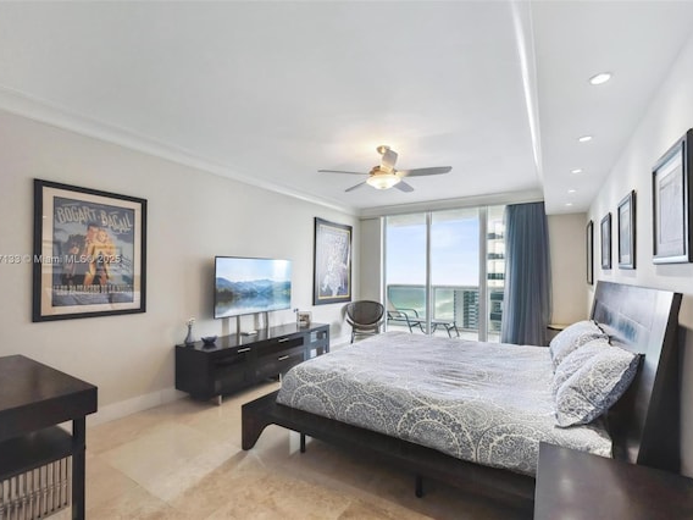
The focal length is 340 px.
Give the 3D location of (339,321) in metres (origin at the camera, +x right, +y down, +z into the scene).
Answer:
(-0.11, 1.11, 6.20)

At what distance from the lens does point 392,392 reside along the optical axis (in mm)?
2167

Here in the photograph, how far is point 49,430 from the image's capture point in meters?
1.93

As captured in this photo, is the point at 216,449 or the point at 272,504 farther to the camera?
the point at 216,449

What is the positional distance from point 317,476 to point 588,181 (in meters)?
3.58

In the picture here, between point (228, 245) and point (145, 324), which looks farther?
point (228, 245)

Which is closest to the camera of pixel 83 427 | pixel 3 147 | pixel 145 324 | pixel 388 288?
pixel 83 427

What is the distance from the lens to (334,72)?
85.2 inches

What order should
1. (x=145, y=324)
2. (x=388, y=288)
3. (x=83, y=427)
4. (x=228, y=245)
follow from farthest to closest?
1. (x=388, y=288)
2. (x=228, y=245)
3. (x=145, y=324)
4. (x=83, y=427)

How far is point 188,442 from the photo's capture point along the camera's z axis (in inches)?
108

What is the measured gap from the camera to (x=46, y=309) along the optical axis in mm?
2735

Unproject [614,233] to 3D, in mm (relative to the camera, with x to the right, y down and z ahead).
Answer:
(2221, -218, 2785)

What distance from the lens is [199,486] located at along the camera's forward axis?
2.19m

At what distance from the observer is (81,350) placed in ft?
9.66

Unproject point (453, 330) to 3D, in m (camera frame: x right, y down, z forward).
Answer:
(1.88, 1.23, 5.98)

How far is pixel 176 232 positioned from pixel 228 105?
5.30 ft

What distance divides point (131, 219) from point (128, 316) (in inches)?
35.9

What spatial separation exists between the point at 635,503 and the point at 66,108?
402 centimetres

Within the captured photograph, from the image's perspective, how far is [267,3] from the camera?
164cm

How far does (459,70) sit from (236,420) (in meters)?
3.32

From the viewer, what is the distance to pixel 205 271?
393cm

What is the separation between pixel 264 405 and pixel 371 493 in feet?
3.31
